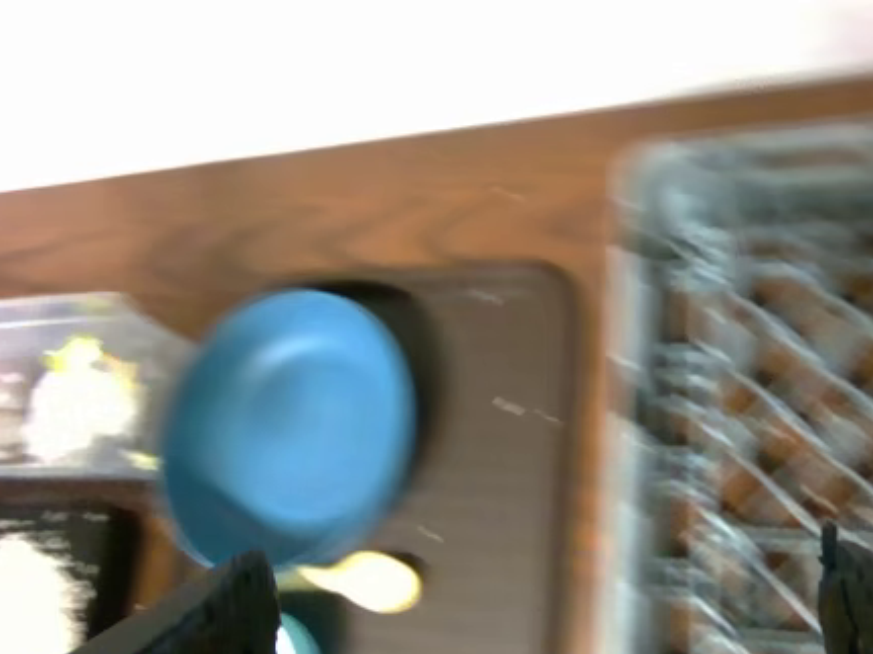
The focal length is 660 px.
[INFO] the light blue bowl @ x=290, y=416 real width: 18.5 centimetres
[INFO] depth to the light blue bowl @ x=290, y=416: 50.6 centimetres
